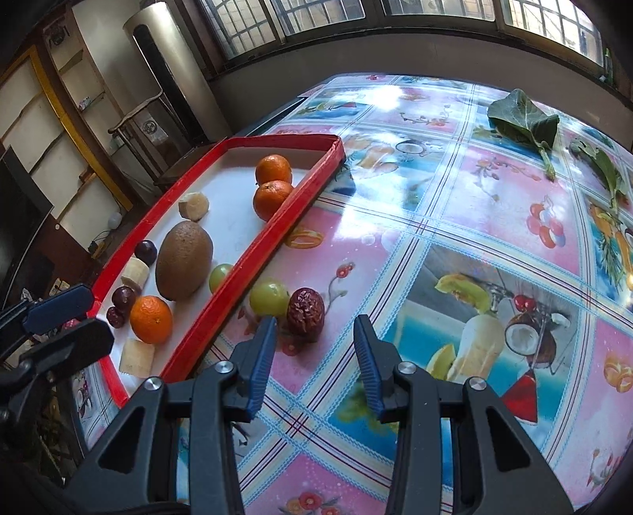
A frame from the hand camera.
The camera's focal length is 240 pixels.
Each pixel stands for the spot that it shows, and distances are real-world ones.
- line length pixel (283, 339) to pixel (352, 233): 8.7 cm
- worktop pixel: (454, 221)
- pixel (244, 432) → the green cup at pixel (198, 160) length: Not in view
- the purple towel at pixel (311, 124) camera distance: No purple towel in view
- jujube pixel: (305, 308)
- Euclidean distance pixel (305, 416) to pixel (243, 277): 9.1 cm
